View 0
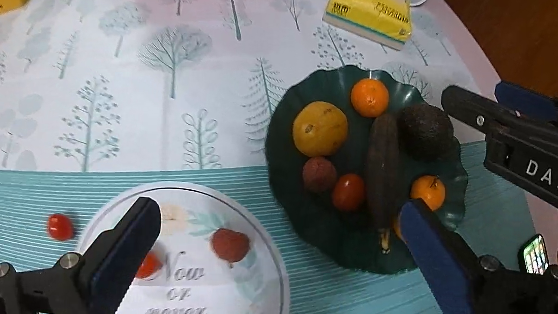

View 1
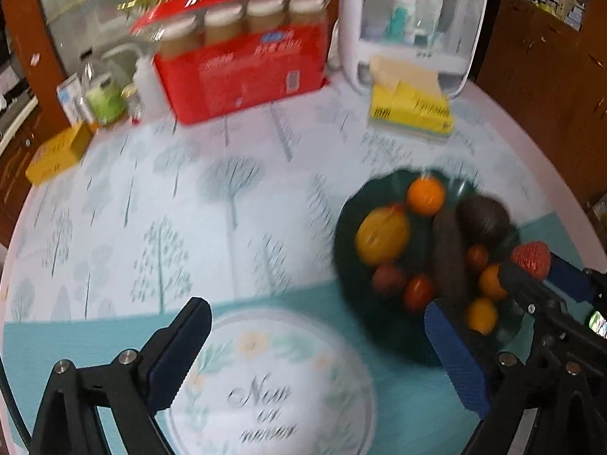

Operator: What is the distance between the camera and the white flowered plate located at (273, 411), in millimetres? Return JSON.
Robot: {"value_mm": 198}
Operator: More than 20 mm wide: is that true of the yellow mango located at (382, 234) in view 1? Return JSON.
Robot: {"value": true}
